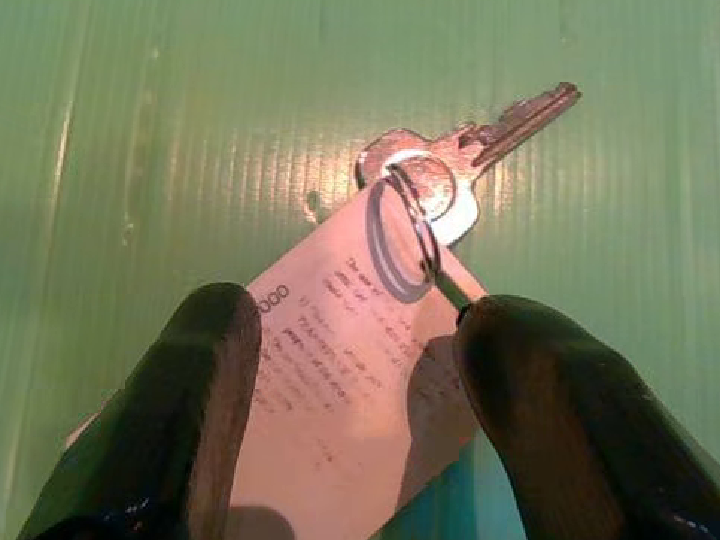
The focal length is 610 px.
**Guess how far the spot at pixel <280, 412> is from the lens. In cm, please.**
10.9 centimeters

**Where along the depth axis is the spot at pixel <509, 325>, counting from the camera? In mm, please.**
98 millimeters

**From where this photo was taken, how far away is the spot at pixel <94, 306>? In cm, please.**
11.8 centimeters

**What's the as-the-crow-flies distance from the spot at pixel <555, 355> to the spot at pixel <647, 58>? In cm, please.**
9.2 centimeters

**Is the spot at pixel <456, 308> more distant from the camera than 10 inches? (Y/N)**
N

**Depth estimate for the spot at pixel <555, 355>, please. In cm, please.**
8.0 centimeters

